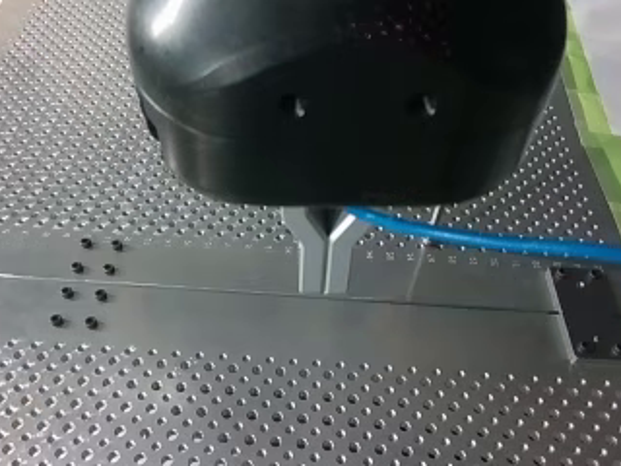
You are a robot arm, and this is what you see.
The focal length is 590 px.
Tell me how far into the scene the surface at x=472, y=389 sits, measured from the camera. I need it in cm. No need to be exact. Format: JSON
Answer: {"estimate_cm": 49}
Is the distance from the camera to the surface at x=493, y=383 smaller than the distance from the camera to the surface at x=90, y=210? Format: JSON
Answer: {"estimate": true}
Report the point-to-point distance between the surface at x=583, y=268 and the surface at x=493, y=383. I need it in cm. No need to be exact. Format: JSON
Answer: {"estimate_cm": 16}
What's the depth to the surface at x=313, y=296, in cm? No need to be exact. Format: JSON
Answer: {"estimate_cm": 54}
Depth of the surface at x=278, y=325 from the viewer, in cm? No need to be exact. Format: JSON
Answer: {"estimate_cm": 52}
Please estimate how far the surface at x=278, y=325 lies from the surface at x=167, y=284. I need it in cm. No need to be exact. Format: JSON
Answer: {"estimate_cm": 11}
